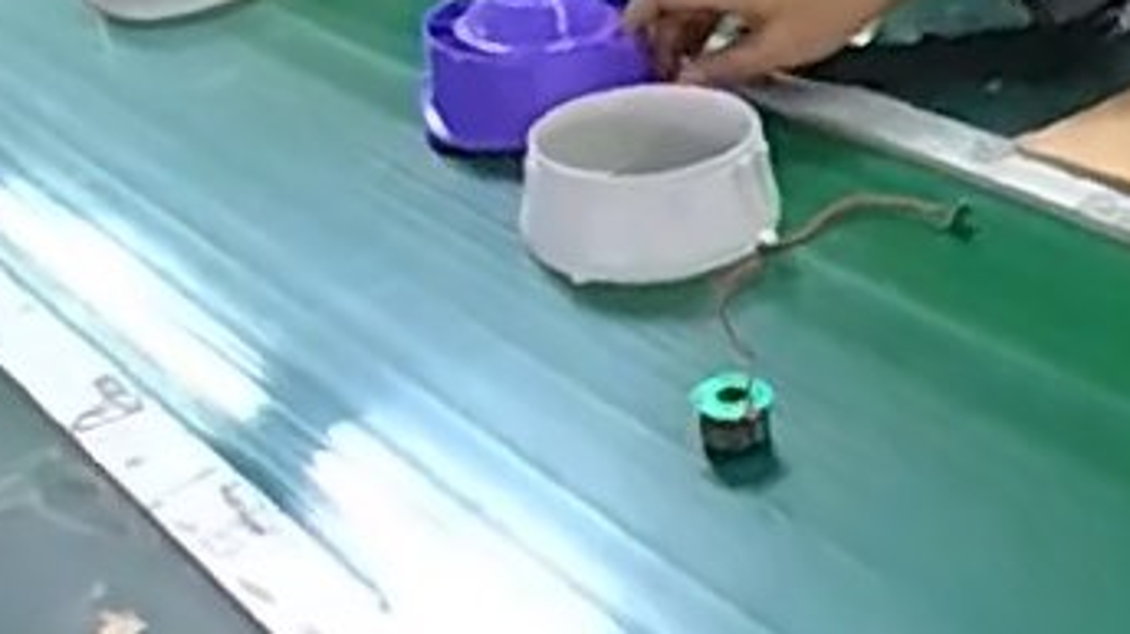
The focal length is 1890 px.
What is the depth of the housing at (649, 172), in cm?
94.9
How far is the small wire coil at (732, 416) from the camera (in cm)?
76.0
